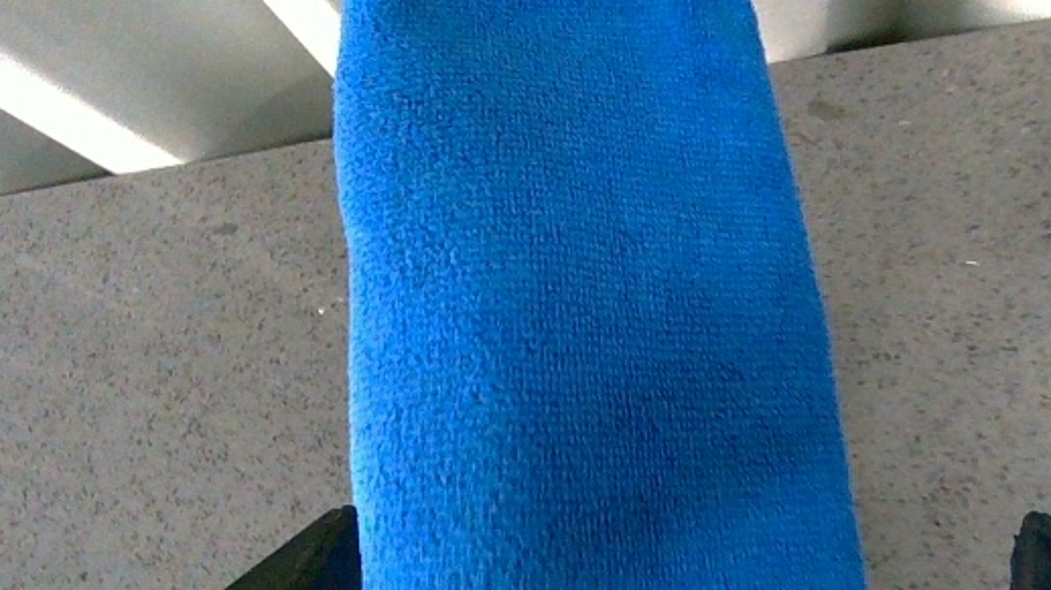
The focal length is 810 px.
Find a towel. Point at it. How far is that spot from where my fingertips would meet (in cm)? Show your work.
Where the fingertips would meet: at (676, 543), depth ≈ 10.2 cm
Towel: at (589, 422), depth ≈ 16.2 cm
Ahead = object depth − fingertip depth = 16.2 − 10.2 = 6.0 cm
Right of the fingertips ≈ -1.2 cm
Down from the fingertips ≈ -1.1 cm
Total distance = √(ahead² + right² + down²) = √(6.0² + (-1.2)² + (-1.1)²) = 6.2 cm
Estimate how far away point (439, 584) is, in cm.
15.1
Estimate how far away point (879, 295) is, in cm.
31.0
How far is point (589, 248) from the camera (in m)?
0.174
